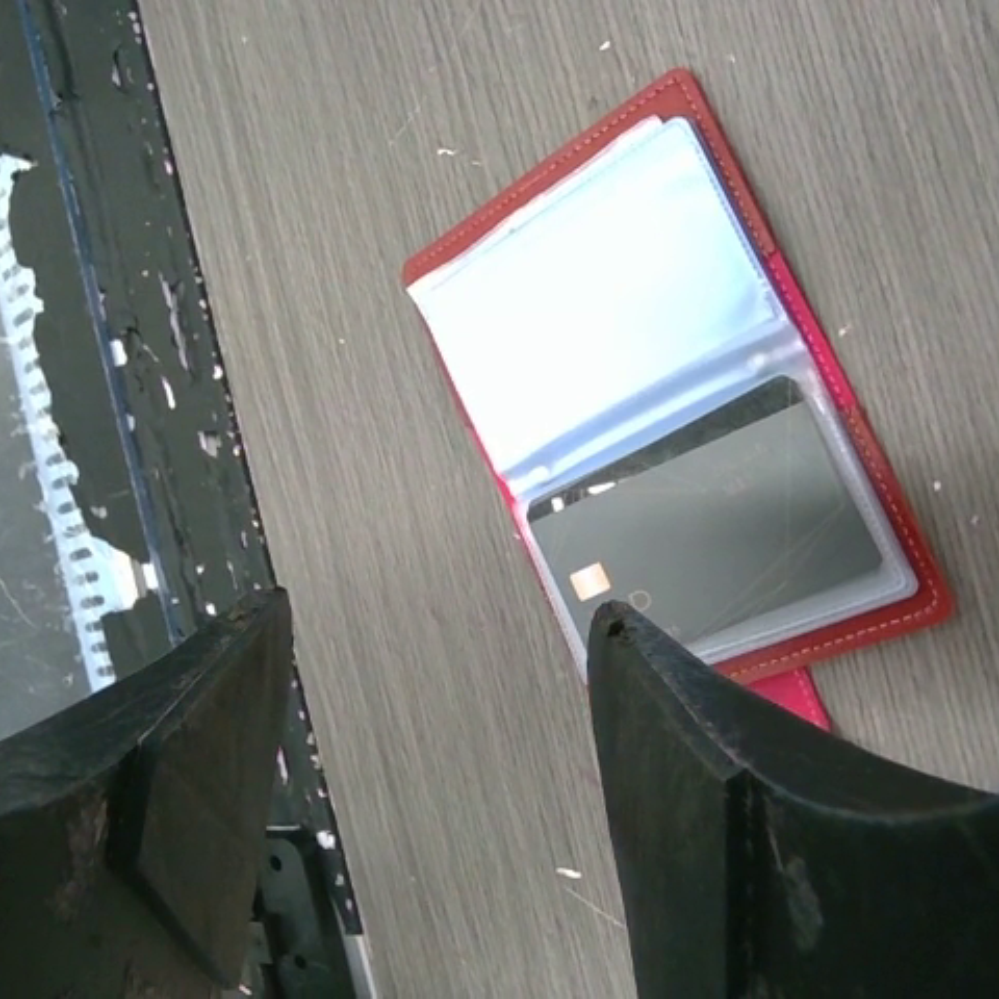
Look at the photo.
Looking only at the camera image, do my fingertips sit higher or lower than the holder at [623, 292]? lower
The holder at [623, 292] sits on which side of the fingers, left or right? right
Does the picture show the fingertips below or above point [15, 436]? below
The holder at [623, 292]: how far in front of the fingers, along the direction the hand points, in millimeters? 122 mm
